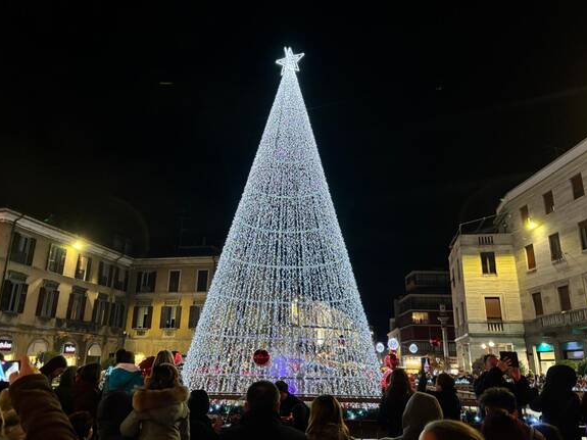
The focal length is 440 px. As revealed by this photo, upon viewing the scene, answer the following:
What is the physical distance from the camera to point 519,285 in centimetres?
3156

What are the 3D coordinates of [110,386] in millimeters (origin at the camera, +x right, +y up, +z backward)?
(-2224, -2024, -5275)

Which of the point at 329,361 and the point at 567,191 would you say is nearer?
the point at 329,361

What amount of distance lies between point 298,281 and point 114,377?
862 centimetres

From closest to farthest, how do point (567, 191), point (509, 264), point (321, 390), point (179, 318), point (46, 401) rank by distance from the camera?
1. point (46, 401)
2. point (321, 390)
3. point (567, 191)
4. point (509, 264)
5. point (179, 318)

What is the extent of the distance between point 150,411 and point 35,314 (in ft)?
109

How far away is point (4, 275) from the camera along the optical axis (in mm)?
28932

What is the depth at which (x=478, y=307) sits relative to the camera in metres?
31.9

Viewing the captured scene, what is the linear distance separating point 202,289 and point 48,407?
137ft

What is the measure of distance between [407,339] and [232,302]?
57376mm

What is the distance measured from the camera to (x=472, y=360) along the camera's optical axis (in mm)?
31000

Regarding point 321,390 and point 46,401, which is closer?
point 46,401

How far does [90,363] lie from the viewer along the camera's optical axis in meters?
5.47

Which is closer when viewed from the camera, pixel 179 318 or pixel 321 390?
pixel 321 390

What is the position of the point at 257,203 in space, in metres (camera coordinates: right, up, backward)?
(-1.12, 0.51, -13.60)

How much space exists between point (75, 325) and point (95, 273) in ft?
17.3

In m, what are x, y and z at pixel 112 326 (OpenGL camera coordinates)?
(-16.79, -9.86, -40.27)

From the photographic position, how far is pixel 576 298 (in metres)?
25.6

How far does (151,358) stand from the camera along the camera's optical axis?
7920mm

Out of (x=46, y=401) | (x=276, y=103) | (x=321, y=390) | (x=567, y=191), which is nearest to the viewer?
(x=46, y=401)

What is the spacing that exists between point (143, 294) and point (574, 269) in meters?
36.2

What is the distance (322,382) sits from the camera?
11.6 meters

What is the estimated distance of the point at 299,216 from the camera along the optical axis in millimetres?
13901
